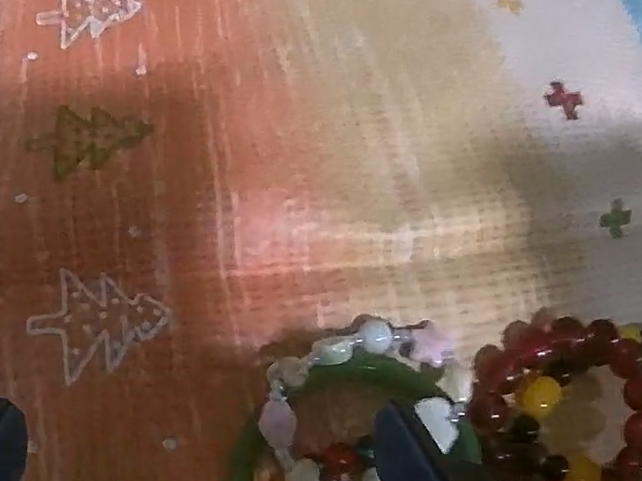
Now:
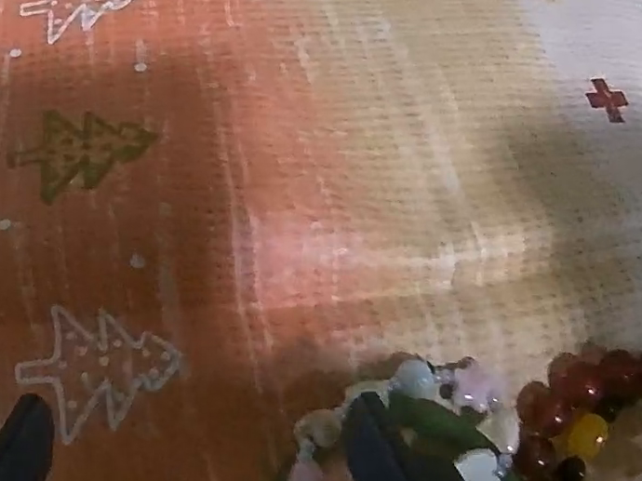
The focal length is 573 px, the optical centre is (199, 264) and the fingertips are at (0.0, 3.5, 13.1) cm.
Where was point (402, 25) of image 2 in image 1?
[374, 36]
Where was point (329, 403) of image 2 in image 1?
[298, 353]
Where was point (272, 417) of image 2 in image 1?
[249, 366]
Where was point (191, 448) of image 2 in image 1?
[177, 393]
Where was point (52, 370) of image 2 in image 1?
[59, 323]
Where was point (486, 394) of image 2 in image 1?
[441, 352]
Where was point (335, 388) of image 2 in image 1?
[304, 342]
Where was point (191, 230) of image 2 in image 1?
[181, 207]
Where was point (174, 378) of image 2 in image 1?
[163, 330]
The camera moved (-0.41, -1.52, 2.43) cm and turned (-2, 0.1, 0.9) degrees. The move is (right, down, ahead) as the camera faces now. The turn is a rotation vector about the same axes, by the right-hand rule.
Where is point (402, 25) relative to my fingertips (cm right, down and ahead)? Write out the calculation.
In image 1: (374, 36)
Lens distortion: too large to triangulate
Estimated depth: about 18.3 cm
Right of the camera: about 7.2 cm
Down from the camera: about -8.5 cm
From the fingertips = (right, down, depth) - fingertips = (7.2, -8.5, 18.3) - (0.0, 3.5, 13.1) = (7.2, -12.0, 5.2) cm
Would the fingertips close on that exact spot? no
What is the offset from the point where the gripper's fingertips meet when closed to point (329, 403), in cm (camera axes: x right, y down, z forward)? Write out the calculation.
In image 1: (298, 353)
Lens distortion: small
Without the rotation = (298, 353) rotated by (2, -0.1, -0.9) degrees = (298, 331)
Shift in y = 331 - 403 = -72 px
Pixels from centre = 331 - 264 = 67 px
Depth = (focal length * move down - pixels from centre * move ahead) / shift = (573 * (-1.52) - 67 * 2.43) / (-72) = (-870.96 - 162.81) / (-72) = -1033.77 / (-72) = 14.4 cm
Right of the camera: about 3.4 cm
Down from the camera: about 3.6 cm
From the fingertips = (right, down, depth) - fingertips = (3.4, 3.6, 14.4) - (0.0, 3.5, 13.1) = (3.4, 0.1, 1.3) cm
Would the fingertips close on that exact spot? maybe
